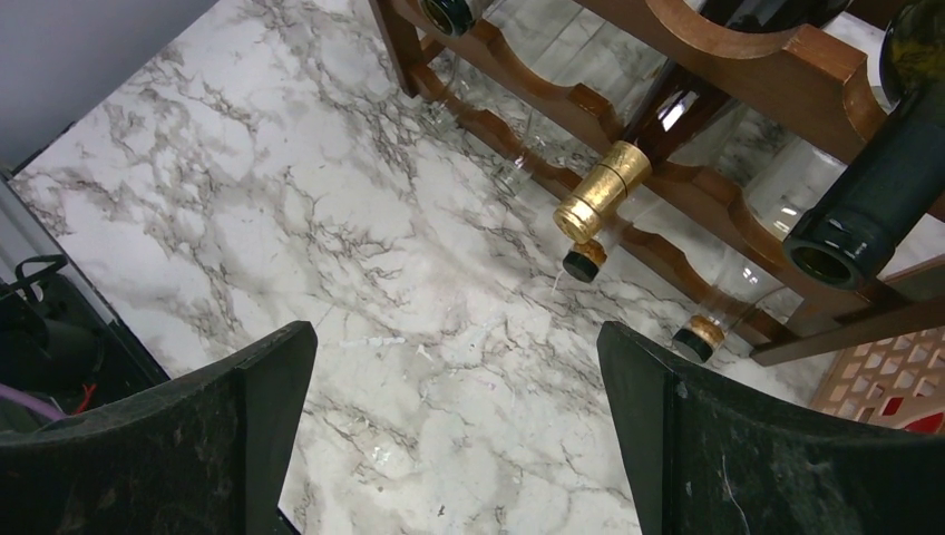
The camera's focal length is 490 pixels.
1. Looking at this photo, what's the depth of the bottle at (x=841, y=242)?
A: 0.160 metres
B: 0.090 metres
A
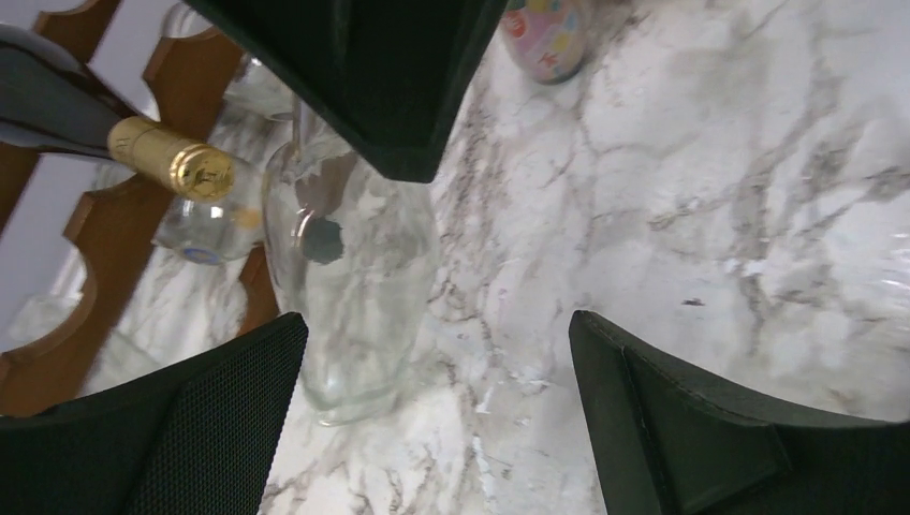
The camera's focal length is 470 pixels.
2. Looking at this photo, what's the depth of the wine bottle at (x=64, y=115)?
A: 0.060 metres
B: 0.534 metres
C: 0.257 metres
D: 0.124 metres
C
